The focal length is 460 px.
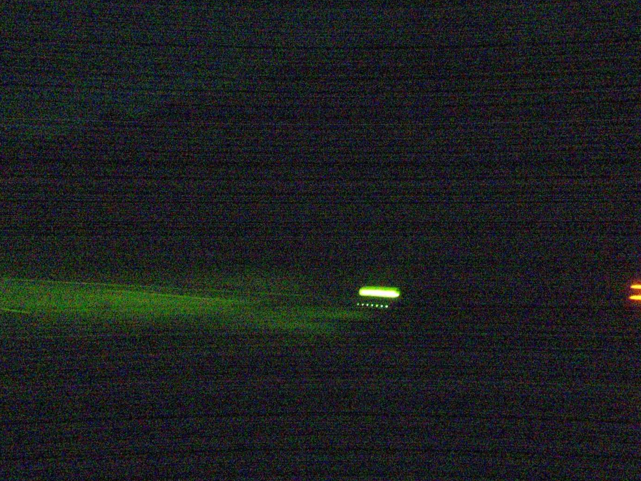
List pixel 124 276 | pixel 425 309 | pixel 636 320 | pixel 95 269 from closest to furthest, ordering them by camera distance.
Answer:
pixel 636 320, pixel 425 309, pixel 124 276, pixel 95 269

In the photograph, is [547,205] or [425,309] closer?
[425,309]

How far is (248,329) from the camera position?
8337mm

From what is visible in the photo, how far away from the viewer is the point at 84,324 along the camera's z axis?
29.6 ft

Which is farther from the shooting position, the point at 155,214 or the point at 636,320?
the point at 155,214

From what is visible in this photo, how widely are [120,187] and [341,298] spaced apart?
2545 centimetres

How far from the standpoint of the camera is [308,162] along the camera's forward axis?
83.9 feet

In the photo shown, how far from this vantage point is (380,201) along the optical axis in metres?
23.2

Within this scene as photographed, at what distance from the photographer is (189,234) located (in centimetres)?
2668

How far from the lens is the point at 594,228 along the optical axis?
15.8m

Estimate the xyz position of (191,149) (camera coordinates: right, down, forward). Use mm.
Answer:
(-8538, -5814, 30513)

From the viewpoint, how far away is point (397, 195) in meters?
19.4

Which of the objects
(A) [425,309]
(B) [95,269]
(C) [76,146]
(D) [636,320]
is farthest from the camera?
(C) [76,146]

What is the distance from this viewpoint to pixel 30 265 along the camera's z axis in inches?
1017

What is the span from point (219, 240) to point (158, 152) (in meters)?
11.6

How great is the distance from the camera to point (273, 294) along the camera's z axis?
46.5ft

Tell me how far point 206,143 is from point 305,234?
13012mm

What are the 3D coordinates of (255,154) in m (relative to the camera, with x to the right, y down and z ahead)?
(-4.11, -5.22, 29.08)

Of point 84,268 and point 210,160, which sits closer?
point 84,268

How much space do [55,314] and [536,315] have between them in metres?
9.80

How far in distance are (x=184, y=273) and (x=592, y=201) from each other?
16553mm

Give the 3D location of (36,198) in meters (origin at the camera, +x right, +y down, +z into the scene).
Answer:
(-23.42, -3.32, 38.41)

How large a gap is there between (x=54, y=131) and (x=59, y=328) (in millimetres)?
52414
